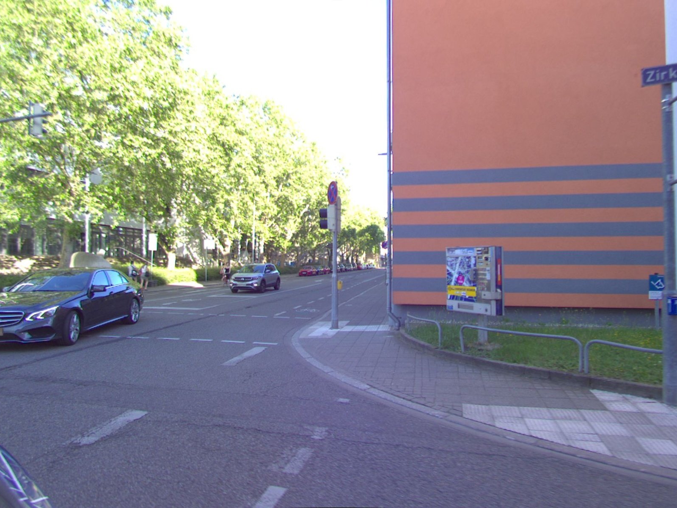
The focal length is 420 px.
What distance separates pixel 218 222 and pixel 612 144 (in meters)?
36.0

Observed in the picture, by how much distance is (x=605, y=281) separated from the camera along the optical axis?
8.44m

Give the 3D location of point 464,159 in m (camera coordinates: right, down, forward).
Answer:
(2.68, -1.95, 8.96)

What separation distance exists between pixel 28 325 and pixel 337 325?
22.1ft

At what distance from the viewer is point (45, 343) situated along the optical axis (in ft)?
27.5

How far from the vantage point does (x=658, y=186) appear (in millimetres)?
8284

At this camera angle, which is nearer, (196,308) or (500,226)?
(500,226)

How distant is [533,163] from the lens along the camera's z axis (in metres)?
8.71

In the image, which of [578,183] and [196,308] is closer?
[578,183]

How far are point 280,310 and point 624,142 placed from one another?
447 inches

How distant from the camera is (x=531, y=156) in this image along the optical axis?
871cm

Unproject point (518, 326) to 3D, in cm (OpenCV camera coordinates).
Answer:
(367, 143, 859)

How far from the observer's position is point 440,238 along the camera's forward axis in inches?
353

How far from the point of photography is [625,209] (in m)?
8.38

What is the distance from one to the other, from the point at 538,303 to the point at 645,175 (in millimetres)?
3205

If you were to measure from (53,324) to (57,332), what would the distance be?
209mm

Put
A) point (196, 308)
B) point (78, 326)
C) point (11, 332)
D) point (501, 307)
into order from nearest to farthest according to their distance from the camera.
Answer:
1. point (501, 307)
2. point (11, 332)
3. point (78, 326)
4. point (196, 308)

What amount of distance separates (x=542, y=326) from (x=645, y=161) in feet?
12.4

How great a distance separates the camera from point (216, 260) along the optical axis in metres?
55.5

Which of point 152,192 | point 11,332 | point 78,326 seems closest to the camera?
point 11,332

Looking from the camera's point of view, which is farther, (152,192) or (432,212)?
(152,192)

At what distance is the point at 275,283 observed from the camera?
957 inches

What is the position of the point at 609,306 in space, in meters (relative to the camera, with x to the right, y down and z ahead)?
(5.41, 1.02, 8.41)
